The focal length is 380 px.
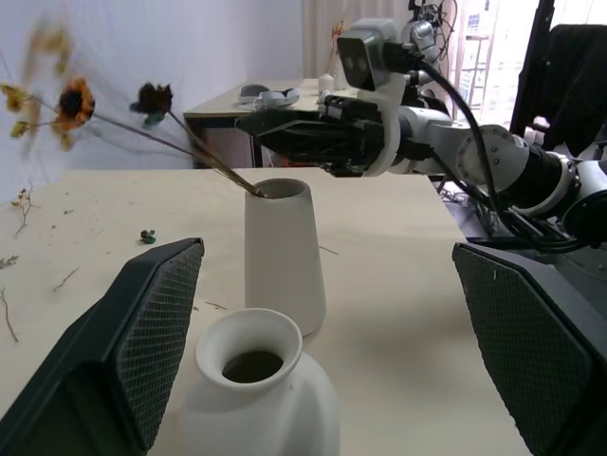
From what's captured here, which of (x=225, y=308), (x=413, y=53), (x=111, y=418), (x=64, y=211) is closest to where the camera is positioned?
(x=111, y=418)

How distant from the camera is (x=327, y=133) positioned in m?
0.285

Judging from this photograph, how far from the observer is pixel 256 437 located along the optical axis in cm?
15.4

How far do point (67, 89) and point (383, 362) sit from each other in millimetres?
348

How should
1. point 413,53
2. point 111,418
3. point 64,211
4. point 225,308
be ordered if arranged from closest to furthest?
point 111,418, point 413,53, point 225,308, point 64,211

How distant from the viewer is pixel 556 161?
1.095 ft

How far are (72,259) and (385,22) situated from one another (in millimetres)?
494

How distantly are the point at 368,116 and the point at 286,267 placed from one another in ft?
0.460

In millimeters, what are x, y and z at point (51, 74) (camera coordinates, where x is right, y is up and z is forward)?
(-527, 328, 780)

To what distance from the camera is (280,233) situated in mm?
304

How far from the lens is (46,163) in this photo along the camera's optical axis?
31.10 inches

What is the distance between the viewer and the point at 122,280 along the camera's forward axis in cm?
7.2

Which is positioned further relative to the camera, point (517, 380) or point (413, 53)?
point (413, 53)

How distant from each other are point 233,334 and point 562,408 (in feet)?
0.502

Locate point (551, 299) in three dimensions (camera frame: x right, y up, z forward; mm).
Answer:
(45, -12, 66)

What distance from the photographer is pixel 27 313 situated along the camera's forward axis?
416mm

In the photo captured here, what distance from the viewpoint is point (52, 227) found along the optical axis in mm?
616

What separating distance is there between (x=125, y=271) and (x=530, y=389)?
0.082 m

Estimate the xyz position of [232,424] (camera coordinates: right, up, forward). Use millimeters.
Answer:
(-29, -81, 156)

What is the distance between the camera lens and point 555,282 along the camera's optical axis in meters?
0.071

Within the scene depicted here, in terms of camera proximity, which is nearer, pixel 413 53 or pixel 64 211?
pixel 413 53

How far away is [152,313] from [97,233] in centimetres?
60.0

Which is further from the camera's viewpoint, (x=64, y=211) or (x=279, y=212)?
(x=64, y=211)
